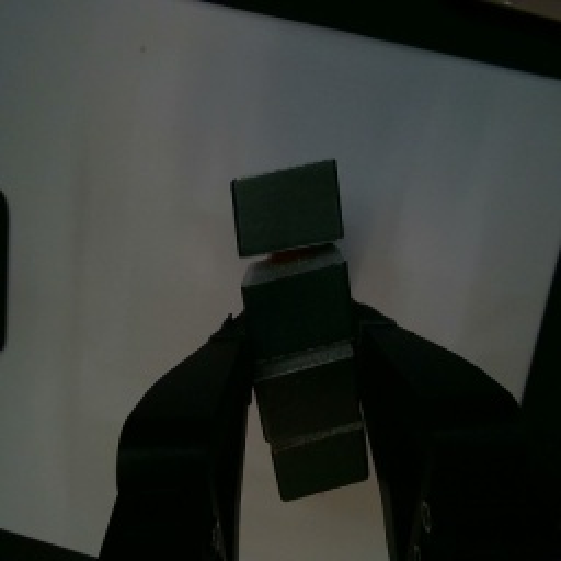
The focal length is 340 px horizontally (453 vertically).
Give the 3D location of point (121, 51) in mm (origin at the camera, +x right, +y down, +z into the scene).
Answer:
(-91, -97, 191)

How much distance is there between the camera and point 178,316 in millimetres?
206

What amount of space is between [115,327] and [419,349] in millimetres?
182

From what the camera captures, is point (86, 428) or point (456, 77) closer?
point (456, 77)

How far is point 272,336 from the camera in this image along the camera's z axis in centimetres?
10.5

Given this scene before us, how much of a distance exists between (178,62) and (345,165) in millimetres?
102

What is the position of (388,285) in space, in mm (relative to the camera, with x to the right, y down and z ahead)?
(60, 2, 193)

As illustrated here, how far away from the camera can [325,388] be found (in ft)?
0.346

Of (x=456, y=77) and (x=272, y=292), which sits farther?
(x=456, y=77)

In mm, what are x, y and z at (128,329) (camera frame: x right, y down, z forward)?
(-95, 22, 209)

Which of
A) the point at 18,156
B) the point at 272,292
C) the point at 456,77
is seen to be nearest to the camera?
the point at 272,292

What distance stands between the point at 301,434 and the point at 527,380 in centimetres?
15.9

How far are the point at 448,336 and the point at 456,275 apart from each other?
0.027 m

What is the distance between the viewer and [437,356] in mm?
91

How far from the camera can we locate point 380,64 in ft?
0.594

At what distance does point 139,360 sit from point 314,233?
0.150m

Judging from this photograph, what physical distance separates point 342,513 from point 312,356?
141 mm

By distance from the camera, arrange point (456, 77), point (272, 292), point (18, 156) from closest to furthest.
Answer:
point (272, 292) < point (456, 77) < point (18, 156)

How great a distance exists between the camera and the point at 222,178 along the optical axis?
0.637 feet

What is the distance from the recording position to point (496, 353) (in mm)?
193

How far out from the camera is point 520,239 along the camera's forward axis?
18.5 cm

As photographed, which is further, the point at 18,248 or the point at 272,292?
the point at 18,248

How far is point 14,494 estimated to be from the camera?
22.6 centimetres
